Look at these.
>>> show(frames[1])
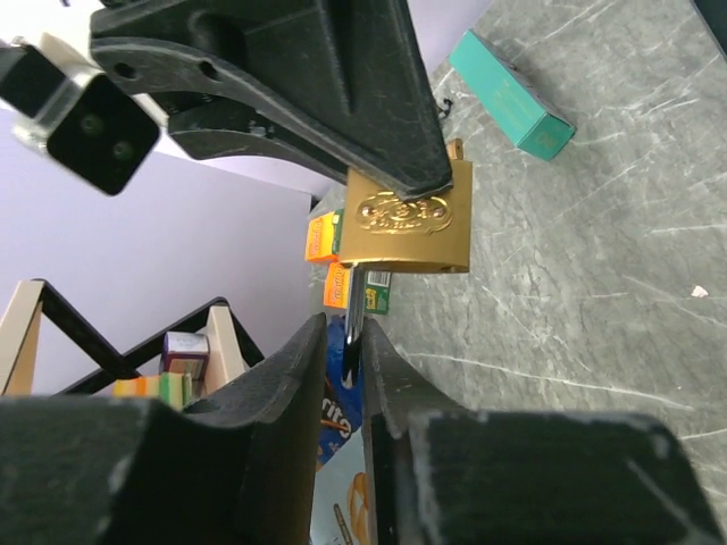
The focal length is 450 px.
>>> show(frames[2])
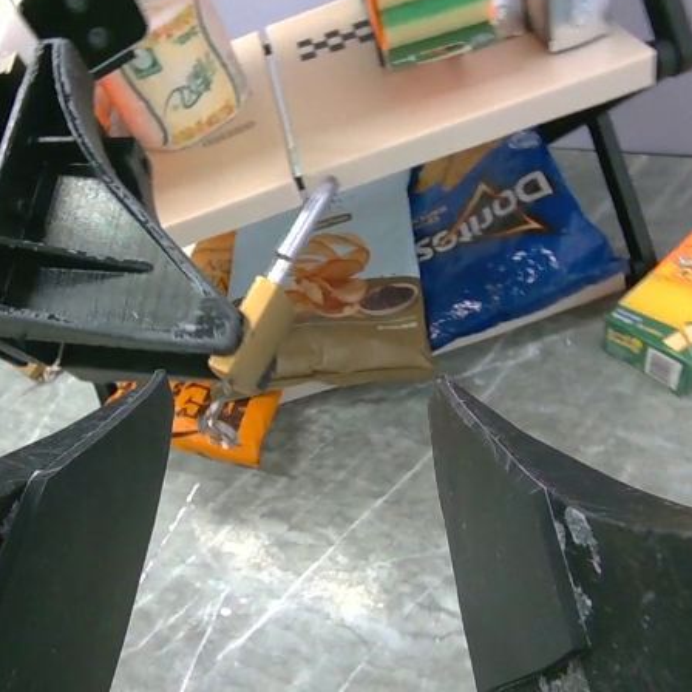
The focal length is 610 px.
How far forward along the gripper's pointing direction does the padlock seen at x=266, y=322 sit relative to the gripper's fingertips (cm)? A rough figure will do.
4 cm
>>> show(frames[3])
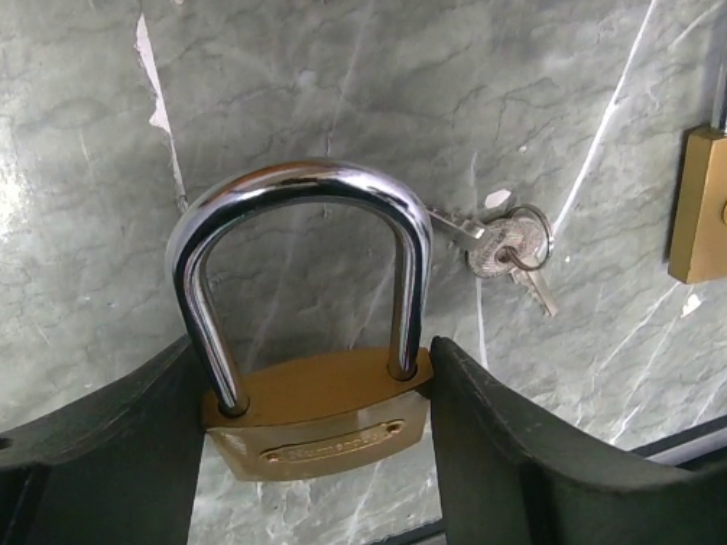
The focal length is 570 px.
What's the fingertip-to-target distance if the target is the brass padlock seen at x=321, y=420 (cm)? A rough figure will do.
3 cm
